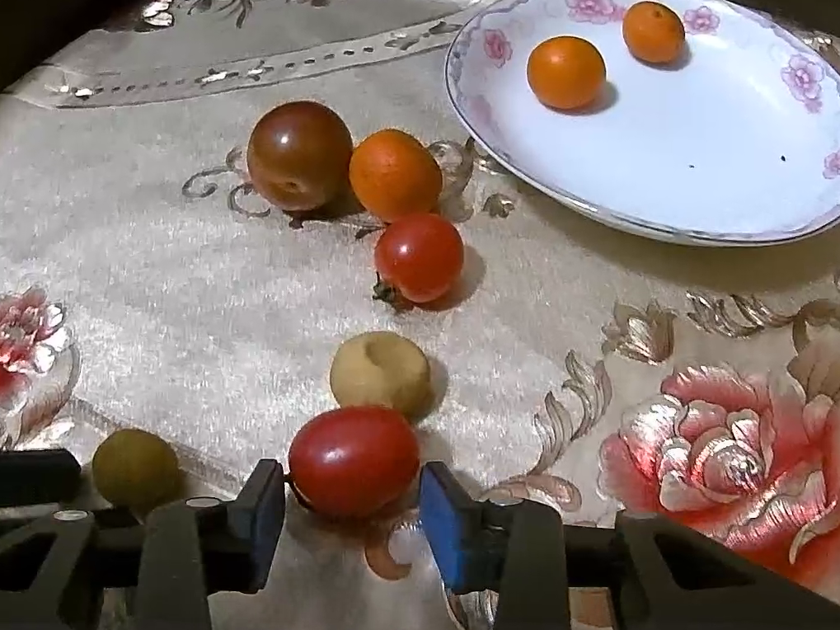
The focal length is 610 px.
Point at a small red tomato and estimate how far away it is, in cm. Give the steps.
Pixel: (351, 458)
Edges: (351, 408), (357, 518)
Apparent span = sqrt((357 - 351)^2 + (518 - 408)^2) = 110 px
True span ≈ 2.6 cm
Depth = focal length * true span / apparent span = 610 * 2.6 / 110 = 14.4 cm
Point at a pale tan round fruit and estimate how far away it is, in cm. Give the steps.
Pixel: (383, 369)
Edges: (332, 364), (430, 379)
Apparent span = sqrt((430 - 332)^2 + (379 - 364)^2) = 99 px
True span ≈ 2.8 cm
Depth = focal length * true span / apparent span = 610 * 2.8 / 99 = 17.3 cm
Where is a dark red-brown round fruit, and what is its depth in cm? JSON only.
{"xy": [301, 146], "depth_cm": 21.1}
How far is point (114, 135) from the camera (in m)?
0.287
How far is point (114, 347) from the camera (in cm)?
21.1
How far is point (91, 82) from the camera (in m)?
0.319
